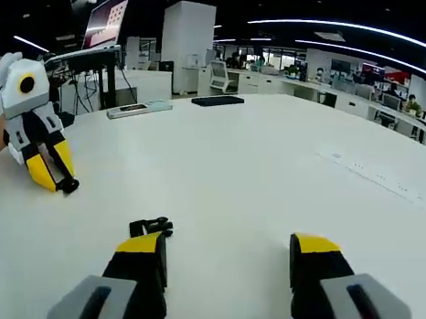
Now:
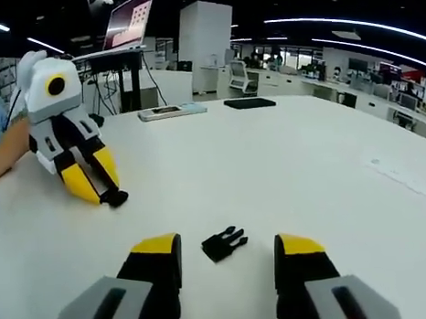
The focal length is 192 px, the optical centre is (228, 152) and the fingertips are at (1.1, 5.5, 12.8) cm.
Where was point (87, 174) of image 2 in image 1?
[47, 164]
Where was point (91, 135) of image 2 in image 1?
[54, 130]
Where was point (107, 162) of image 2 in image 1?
[64, 153]
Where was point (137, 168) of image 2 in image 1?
[102, 162]
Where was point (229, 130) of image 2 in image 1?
[195, 127]
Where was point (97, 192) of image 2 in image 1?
[54, 180]
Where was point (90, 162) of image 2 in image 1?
[52, 154]
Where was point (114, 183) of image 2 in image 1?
[69, 172]
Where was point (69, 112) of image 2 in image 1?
[38, 109]
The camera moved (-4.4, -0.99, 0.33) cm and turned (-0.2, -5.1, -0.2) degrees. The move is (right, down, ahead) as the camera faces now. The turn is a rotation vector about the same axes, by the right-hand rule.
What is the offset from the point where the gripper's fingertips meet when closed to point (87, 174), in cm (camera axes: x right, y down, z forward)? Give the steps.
In image 1: (47, 164)
Lens distortion: significant, but it mostly cancels in the depth
With the camera's turn undone = (47, 164) rotated by (0.2, 5.1, 0.2) degrees = (77, 162)
Disparity in y = 162 − 174 = -12 px
Pixels from centre = 162 − 152 = 10 px
Depth = (focal length × move down − pixels from centre × move ahead) / disparity = (192 × (-0.99) − 10 × 0.33) / (-12) = (-190.08 − 3.3) / (-12) = -193.38 / (-12) = 16.1 cm
Right of the camera ≈ -14.8 cm
Down from the camera ≈ 2.3 cm
Offset = (right, down, depth) − fingertips = (-14.8, 2.3, 16.1) − (1.1, 5.5, 12.8) = (-15.9, -3.2, 3.3) cm
If I closed now, would that point be between the fingertips? no
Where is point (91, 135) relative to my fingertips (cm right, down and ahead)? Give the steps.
In image 1: (54, 130)
Lens distortion: too large to triangulate
Depth by eye ≈ 17.8 cm
Right of the camera ≈ -15.6 cm
Down from the camera ≈ -1.9 cm
Offset = (right, down, depth) − fingertips = (-15.6, -1.9, 17.8) − (1.1, 5.5, 12.8) = (-16.7, -7.4, 5.0) cm
If I closed now, would that point be between the fingertips? no
